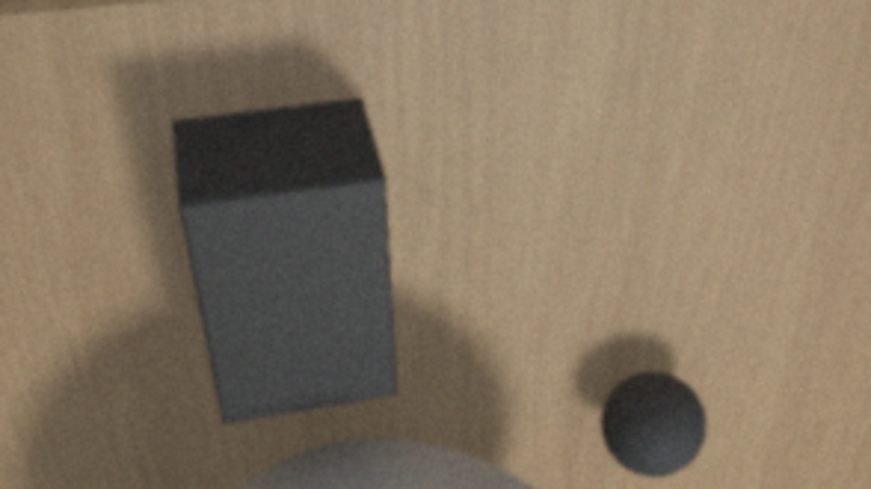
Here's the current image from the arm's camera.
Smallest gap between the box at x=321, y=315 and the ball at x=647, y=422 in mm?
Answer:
69 mm
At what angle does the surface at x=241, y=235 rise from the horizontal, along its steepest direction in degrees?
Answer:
0°
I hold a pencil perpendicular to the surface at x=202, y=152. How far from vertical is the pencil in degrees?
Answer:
90°
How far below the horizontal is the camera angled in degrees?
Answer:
49°
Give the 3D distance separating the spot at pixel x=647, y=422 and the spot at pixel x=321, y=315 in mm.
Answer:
102 mm
